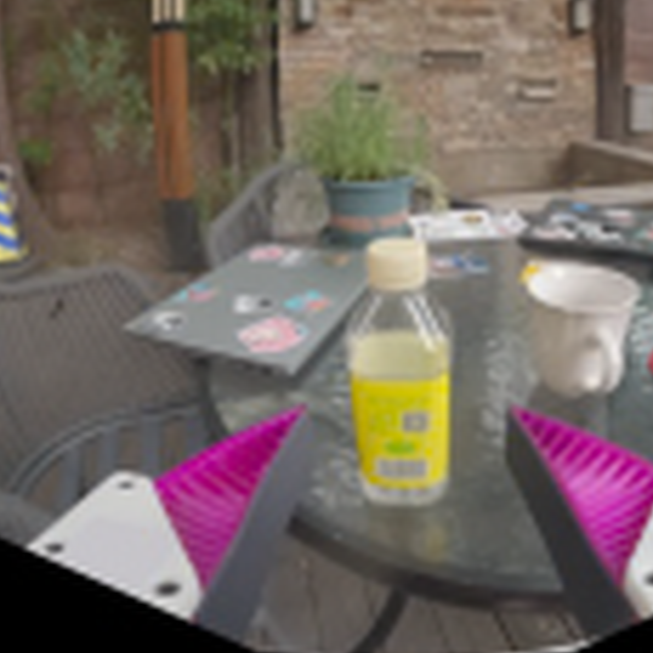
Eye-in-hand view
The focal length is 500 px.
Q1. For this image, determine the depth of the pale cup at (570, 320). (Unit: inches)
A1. 13.2 in

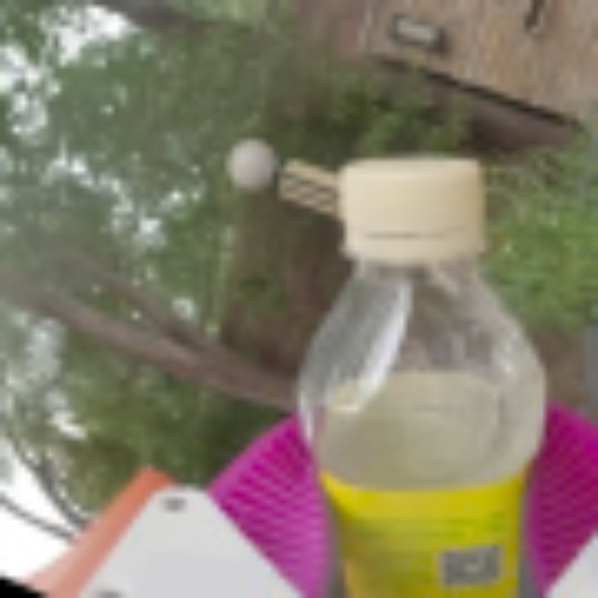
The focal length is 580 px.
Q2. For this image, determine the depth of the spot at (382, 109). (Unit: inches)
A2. 99.6 in

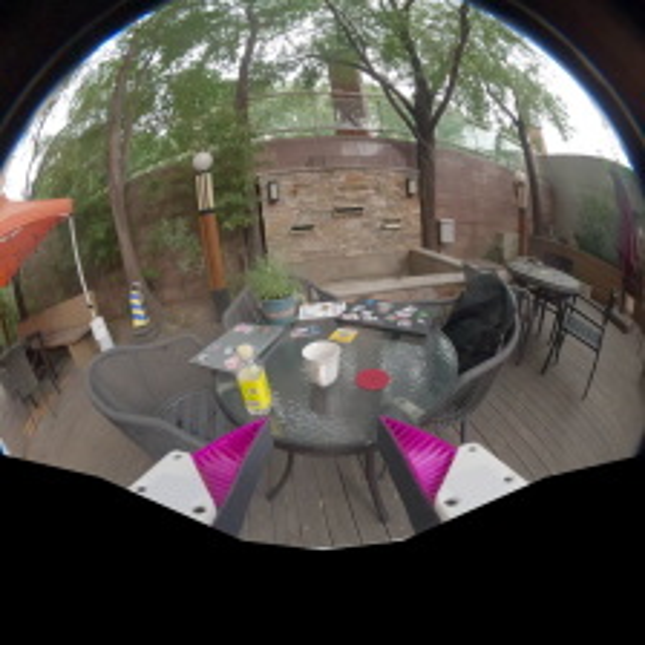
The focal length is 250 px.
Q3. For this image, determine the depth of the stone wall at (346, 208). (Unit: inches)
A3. 133.0 in

